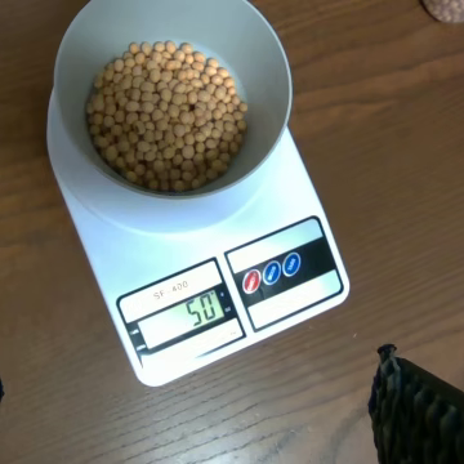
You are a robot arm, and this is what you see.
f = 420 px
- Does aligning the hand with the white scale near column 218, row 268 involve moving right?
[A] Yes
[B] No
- [A]
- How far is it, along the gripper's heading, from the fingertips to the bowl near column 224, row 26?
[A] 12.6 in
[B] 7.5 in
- [B]
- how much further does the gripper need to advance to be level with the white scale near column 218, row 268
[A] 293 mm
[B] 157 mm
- [B]
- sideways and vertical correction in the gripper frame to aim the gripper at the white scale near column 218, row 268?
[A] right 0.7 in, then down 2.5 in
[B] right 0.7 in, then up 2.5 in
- [A]
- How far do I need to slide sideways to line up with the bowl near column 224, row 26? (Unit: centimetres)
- Right 2.0 cm
